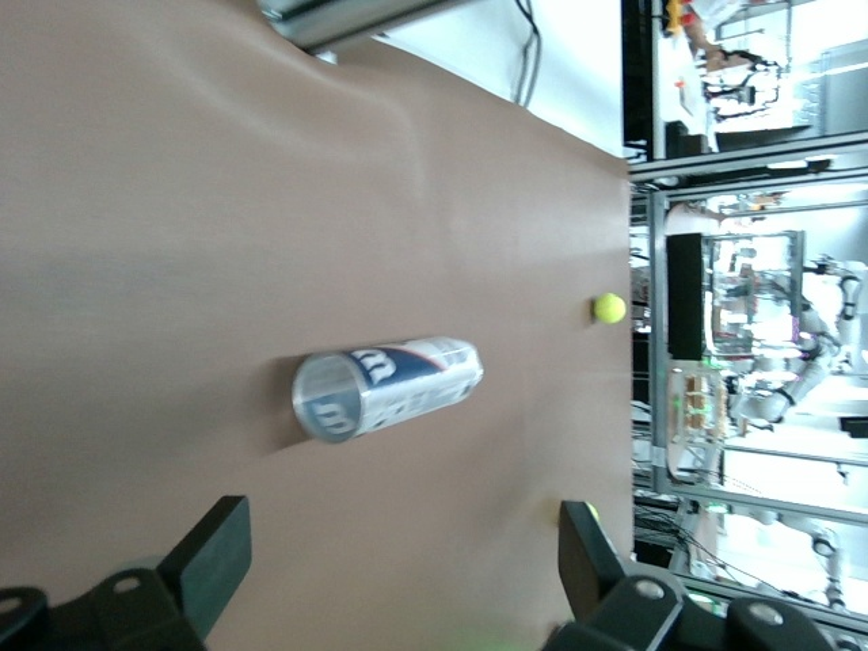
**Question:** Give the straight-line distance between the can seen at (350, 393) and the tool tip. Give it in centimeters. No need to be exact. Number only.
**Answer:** 26

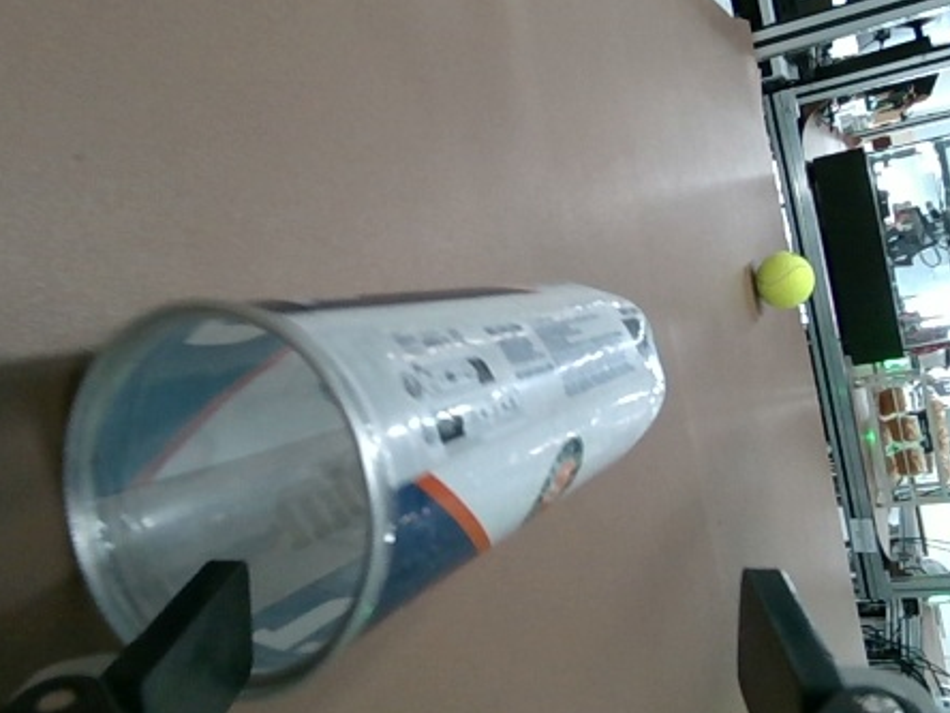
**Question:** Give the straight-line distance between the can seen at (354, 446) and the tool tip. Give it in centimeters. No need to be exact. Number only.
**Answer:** 5

